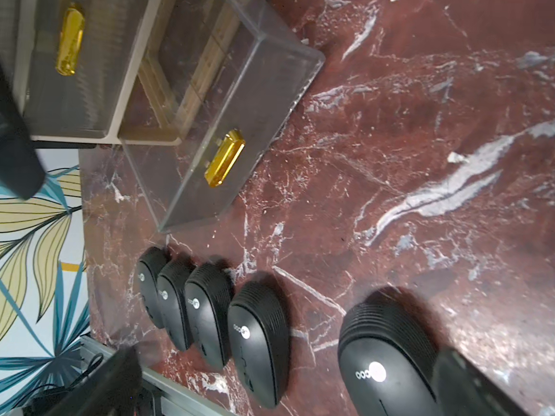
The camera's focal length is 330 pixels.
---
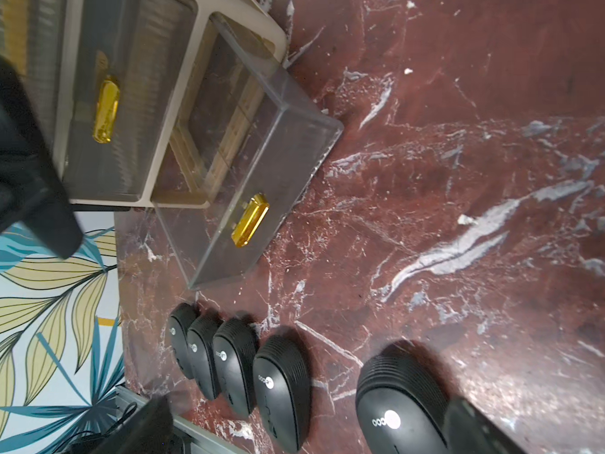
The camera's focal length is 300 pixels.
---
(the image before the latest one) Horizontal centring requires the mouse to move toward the right.
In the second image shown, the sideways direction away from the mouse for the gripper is right.
